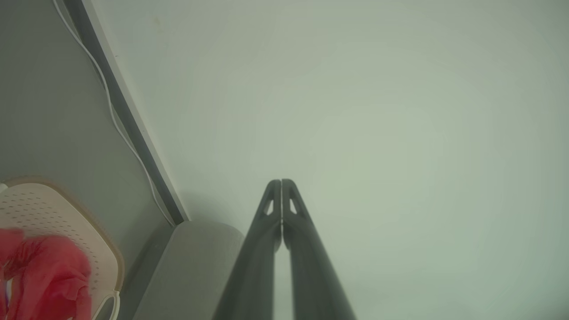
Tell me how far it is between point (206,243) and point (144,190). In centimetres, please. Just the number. 28.6
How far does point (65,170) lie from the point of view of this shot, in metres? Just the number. 0.456
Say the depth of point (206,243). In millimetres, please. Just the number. 628
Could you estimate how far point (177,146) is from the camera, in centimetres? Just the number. 68.5
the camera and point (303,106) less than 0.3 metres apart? Nope.
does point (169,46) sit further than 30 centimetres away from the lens Yep.
